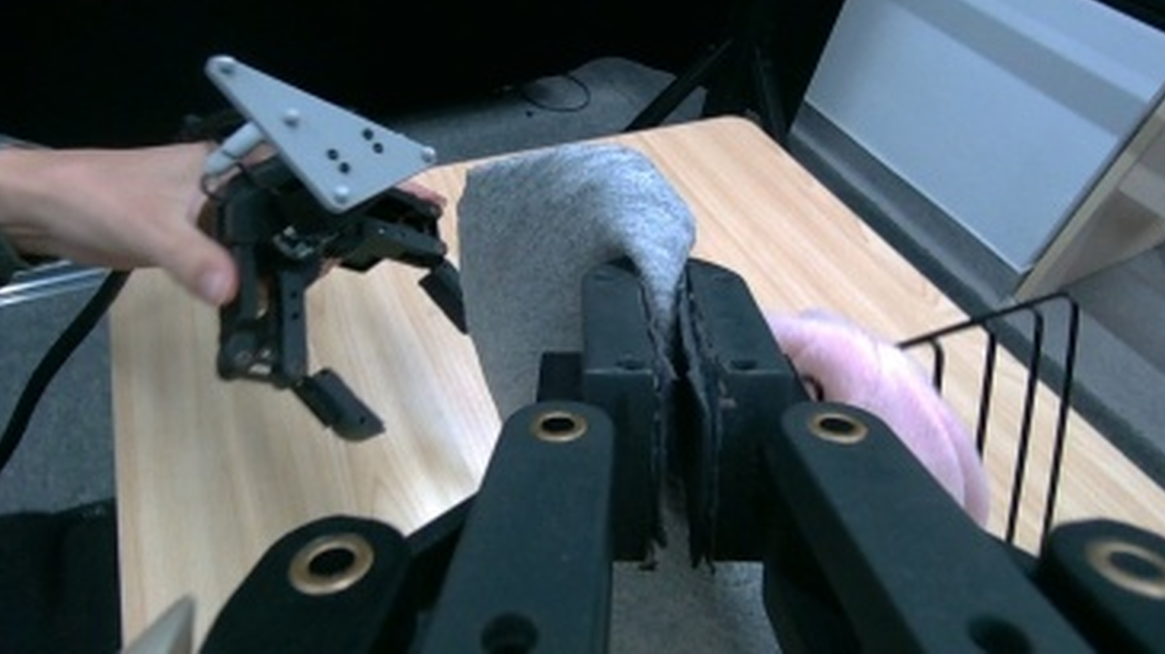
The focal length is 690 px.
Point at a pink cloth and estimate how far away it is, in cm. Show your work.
Pixel: (882, 390)
Edges: (789, 316), (984, 471)
Size in pixels = sqrt((984 - 789)**2 + (471 - 316)**2) = 249 px
True size ~ 9.0 cm
Depth = focal length * true size / size in pixels = 690 * 9.0 / 249 = 24.9 cm
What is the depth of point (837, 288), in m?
0.569
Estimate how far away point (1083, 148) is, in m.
1.311
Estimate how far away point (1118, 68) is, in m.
1.223
